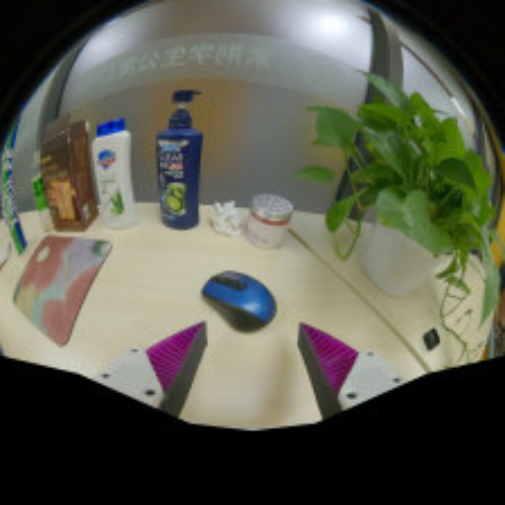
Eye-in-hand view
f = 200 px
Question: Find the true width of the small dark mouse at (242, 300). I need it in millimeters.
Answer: Approx. 53 millimeters

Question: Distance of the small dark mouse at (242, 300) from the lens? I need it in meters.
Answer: Approx. 0.206 meters

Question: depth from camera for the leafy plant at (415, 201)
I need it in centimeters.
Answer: Approx. 11.4 centimeters

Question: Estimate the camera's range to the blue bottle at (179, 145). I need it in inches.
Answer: Approx. 9.3 inches

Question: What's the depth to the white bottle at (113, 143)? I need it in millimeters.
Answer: Approx. 209 millimeters

